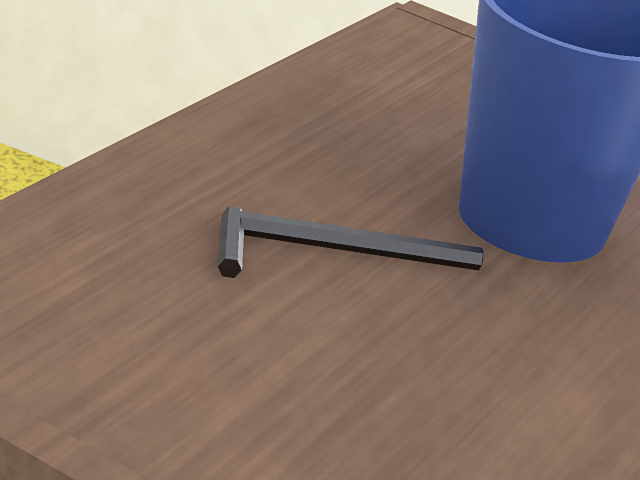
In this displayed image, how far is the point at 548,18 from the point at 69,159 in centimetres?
300.7

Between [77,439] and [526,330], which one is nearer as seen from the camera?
[77,439]

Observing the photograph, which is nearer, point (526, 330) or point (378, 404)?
point (378, 404)

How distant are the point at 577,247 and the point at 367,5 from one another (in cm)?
258.7

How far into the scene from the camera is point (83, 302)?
1.512 feet

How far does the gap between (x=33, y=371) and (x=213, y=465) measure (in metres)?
0.06

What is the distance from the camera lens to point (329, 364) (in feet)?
1.50

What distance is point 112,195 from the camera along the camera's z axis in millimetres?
514

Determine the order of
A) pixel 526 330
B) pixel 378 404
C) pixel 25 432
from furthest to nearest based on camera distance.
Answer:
pixel 526 330 > pixel 378 404 > pixel 25 432

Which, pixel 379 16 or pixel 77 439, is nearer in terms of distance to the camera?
pixel 77 439

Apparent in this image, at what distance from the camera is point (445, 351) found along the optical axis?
0.47m

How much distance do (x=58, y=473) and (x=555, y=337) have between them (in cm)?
16.3

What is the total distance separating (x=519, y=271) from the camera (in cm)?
52.0

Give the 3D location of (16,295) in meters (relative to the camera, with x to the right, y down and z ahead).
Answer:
(-0.083, 0.015, 0.458)

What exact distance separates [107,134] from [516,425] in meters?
3.03

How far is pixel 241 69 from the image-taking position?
3.24 m

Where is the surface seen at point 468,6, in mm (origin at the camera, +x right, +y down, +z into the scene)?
(267, -420, 3000)

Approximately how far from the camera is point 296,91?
602 millimetres

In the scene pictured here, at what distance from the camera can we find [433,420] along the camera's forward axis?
443 mm

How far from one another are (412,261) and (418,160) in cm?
6.9

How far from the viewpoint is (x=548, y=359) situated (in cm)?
47.9

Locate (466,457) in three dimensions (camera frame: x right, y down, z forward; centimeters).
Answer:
(3.8, 5.6, 43.2)

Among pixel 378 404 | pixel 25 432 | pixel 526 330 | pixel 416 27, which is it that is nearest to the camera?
pixel 25 432
